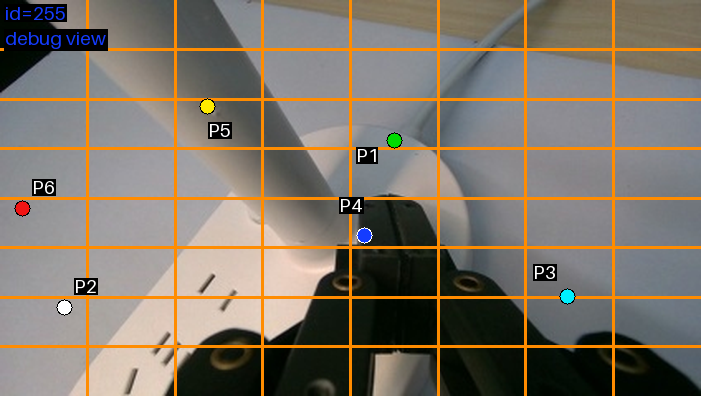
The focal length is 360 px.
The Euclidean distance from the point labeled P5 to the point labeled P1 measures 3.4 inches.
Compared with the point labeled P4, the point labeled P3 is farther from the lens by 1.6 inches.
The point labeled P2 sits 7.4 inches from the camera.
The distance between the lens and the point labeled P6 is 9.7 inches.
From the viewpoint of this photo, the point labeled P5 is 2.6 inches away.
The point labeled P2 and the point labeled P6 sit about 4.3 inches from each other.
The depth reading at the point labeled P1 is 5.5 inches.
